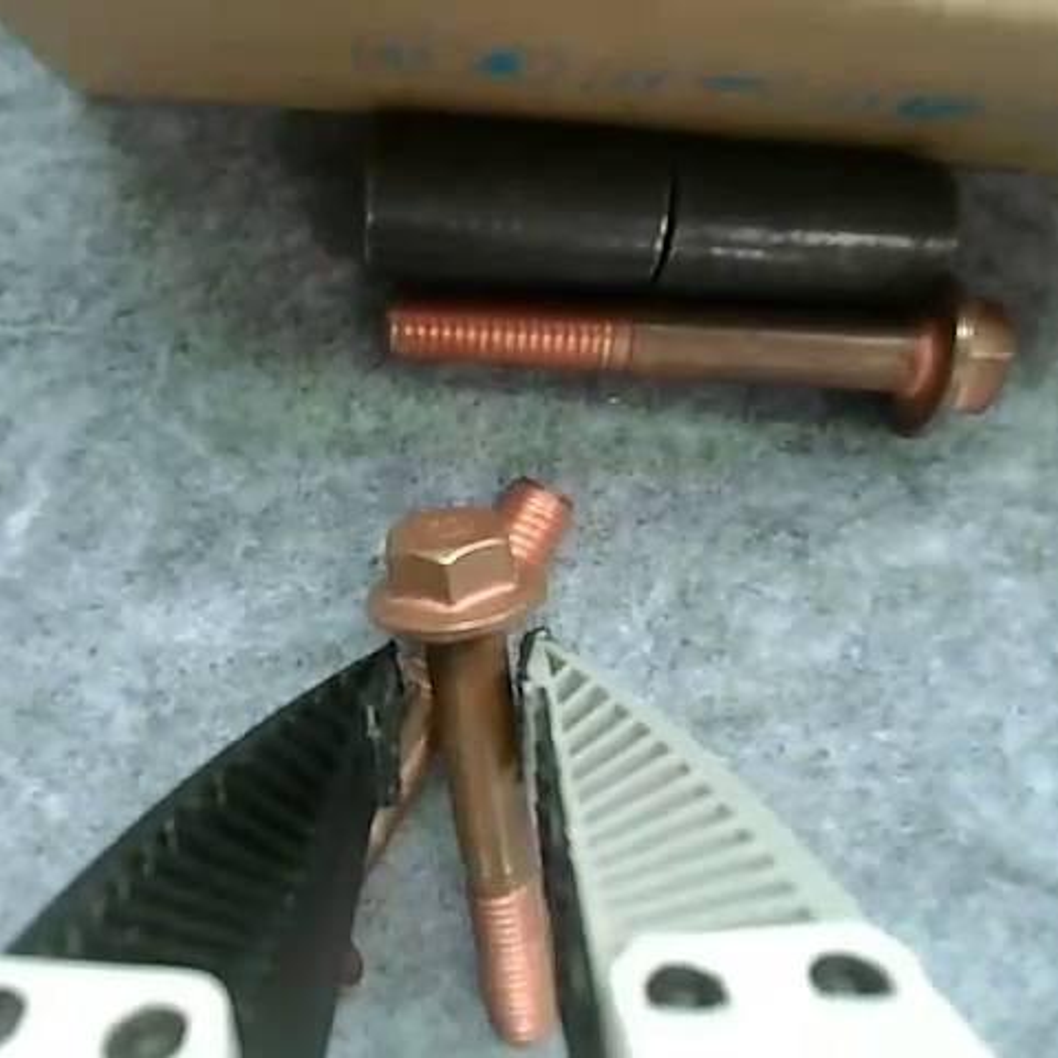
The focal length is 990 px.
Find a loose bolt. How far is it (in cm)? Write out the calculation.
Location: (699, 351)
Opposite edges: (463, 362), (1008, 365)
Apparent size = sqrt((1008 - 463)**2 + (365 - 362)**2) = 545 px
True size ~ 6.5 cm
Distance from the camera = focal length * true size / apparent size = 990 * 6.5 / 545 = 11.8 cm
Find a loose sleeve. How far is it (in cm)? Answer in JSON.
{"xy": [655, 210], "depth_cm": 11.2}
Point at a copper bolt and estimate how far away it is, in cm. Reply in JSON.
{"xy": [472, 752], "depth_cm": 12.1}
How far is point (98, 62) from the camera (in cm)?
10.5
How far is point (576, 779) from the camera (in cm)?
10.0
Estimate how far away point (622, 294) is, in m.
0.120
